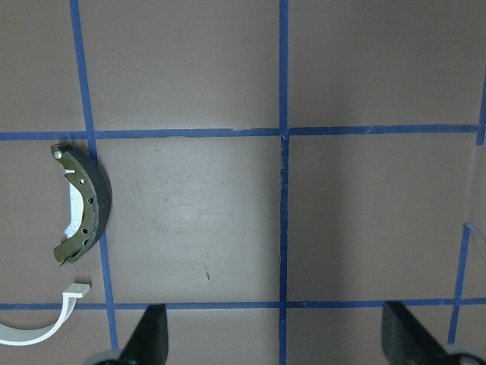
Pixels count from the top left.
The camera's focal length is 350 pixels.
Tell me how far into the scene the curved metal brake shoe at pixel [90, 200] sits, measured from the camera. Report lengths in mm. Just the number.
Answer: 438
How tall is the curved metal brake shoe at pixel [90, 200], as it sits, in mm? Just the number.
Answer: 29
